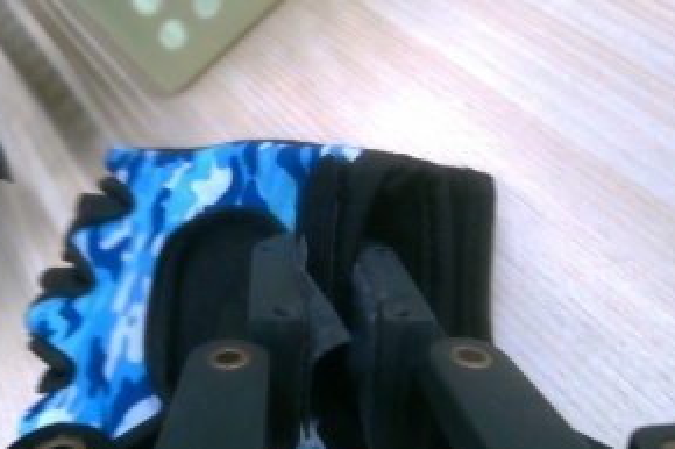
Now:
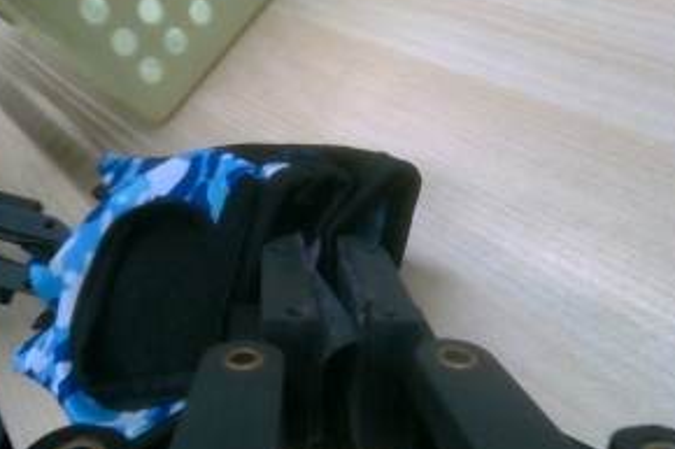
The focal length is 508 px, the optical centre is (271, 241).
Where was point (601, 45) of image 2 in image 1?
out of view
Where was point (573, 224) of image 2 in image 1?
[634, 335]
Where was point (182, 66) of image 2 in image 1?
[209, 32]
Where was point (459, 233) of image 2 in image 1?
[504, 314]
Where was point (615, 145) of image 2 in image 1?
out of view
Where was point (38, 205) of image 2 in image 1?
moved
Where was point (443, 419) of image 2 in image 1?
on the gripper
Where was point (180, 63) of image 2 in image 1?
[207, 29]
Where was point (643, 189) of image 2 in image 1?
out of view
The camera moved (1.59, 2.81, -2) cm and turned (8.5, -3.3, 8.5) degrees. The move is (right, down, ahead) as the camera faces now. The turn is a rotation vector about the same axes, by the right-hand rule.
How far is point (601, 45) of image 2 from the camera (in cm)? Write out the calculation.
Same point in image 1: out of view, so can't triangulate
Depth ~ 13.9 cm
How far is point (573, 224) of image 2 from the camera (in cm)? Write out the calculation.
Same point in image 1: (634, 335)
Lens distortion: small
With the camera's turn undone = (634, 335) rotated by (-8.5, 3.3, -8.5) degrees = (710, 359)
Parallax in x = 710 - 573 = 137 px
Pixels from centre = 710 - 271 = 439 px
Depth = (focal length * move right - pixels from centre * move ahead) / parallax = (508 * 1.59 - 439 * (-2)) / 137 = (807.72 - (-878)) / 137 = 1685.72 / 137 = 12.3 cm
